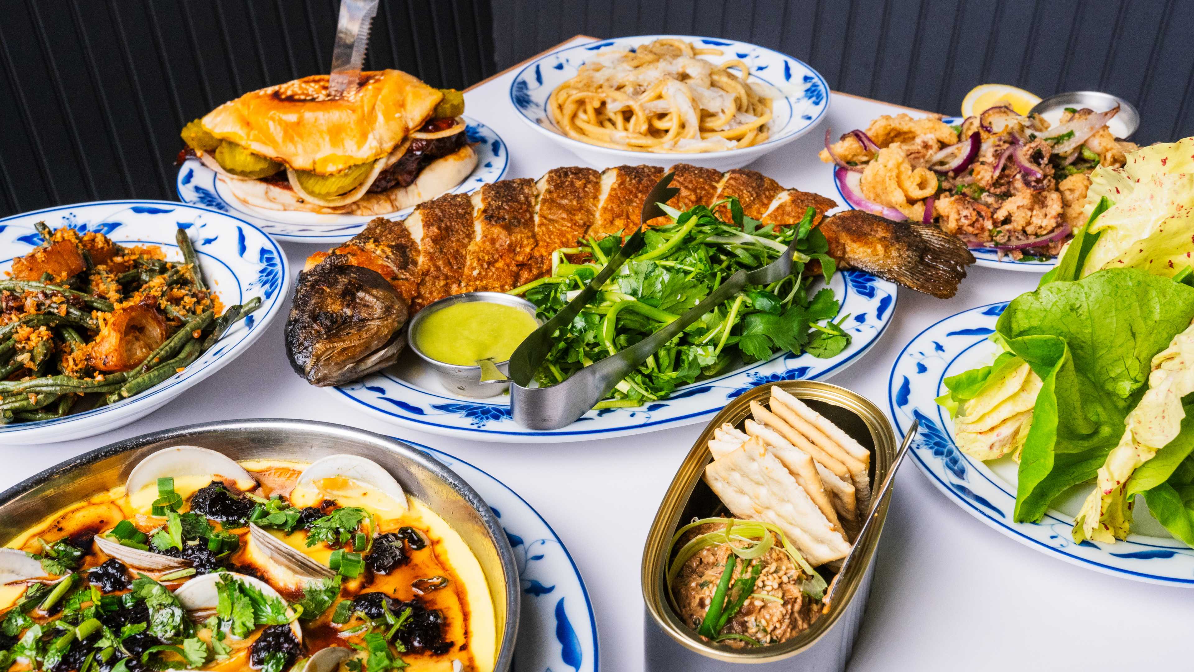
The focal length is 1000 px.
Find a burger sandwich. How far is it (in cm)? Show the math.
Location: (337, 145)
Edges: (184, 150), (468, 142)
Apparent span = √((468 - 184)² + (150 - 142)²) = 284 px
Actual span ≈ 22.0 cm
Depth = focal length · actual span / apparent span = 1000 · 22.0 / 284 = 77.5 cm
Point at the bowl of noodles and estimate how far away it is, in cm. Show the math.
Location: (670, 99)
Edges: (510, 97), (828, 102)
Apparent span = √((828 - 510)² + (102 - 97)²) = 318 px
Actual span ≈ 28.6 cm
Depth = focal length · actual span / apparent span = 1000 · 28.6 / 318 = 89.9 cm
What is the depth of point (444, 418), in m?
0.536
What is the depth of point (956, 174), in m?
0.739
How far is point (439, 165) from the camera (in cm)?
79.8
